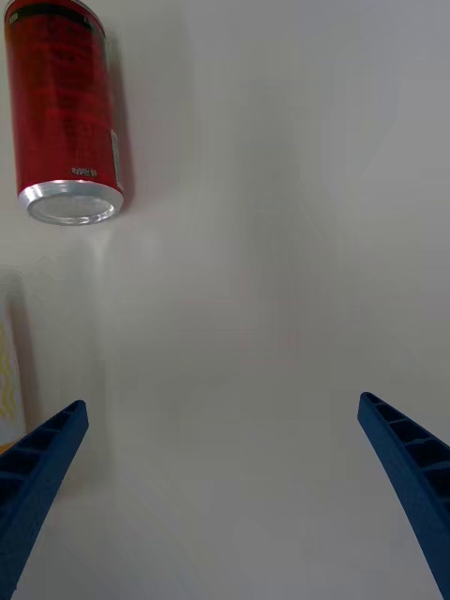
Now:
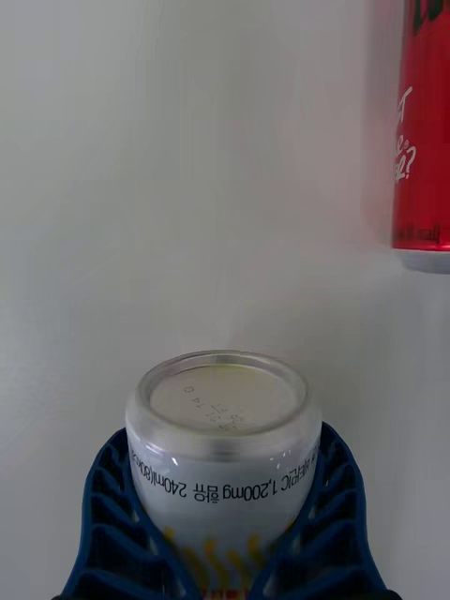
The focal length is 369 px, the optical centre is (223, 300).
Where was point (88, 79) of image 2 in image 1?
out of view
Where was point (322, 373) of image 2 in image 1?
[46, 301]
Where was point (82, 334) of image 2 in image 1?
out of view
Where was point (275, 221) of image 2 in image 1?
[14, 219]
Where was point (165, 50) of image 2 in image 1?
out of view
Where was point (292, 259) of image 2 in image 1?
[24, 237]
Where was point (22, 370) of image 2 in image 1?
out of view
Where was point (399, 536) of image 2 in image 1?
[108, 411]
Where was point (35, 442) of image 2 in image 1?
out of view
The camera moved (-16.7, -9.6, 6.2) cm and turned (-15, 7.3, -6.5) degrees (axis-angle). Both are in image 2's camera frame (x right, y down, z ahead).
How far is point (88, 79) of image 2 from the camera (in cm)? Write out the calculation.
In image 1: out of view, so can't triangulate
Estimated depth ≈ 12.3 cm
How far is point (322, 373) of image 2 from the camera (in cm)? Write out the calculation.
In image 1: (46, 301)
Lens distortion: small
With the camera's turn undone = (46, 301) rotated by (15, -7.3, 6.5) degrees = (-19, 173)
Parallax in x = -19 - 322 = -341 px
Pixels from centre = -19 - 223 = -242 px
Depth = (focal length * move right - pixels from centre * move ahead) / parallax = (369 * (-16.7) - (-242) * 6.2) / (-341) = (-6162.3 - (-1500.4)) / (-341) = -4661.9 / (-341) = 13.7 cm
